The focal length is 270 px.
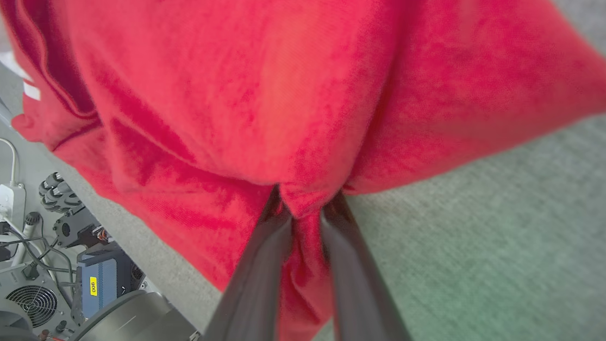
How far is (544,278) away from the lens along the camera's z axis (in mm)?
71

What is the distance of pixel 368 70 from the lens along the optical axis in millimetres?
68

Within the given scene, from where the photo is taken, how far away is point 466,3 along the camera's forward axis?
0.06 metres

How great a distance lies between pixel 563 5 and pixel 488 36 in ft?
0.07

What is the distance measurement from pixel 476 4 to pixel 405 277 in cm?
7.7

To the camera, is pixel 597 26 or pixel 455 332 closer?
pixel 597 26

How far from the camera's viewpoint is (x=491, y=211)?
0.07 meters

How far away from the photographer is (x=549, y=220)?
0.224ft

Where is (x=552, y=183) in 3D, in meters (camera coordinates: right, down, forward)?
(0.065, 0.003, 0.067)

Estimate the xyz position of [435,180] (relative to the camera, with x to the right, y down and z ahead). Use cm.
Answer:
(3.7, 0.3, 7.5)

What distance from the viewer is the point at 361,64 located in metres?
0.07

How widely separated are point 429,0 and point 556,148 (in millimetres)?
50

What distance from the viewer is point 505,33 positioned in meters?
0.06

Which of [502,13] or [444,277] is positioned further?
[444,277]

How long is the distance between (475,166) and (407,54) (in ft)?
0.12

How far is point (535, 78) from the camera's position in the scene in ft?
0.19

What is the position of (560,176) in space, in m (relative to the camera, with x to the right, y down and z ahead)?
(0.066, 0.002, 0.066)

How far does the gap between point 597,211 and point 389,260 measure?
2.16 inches

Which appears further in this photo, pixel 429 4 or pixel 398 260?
pixel 398 260

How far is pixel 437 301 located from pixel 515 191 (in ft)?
0.13

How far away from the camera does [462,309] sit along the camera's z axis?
81 mm
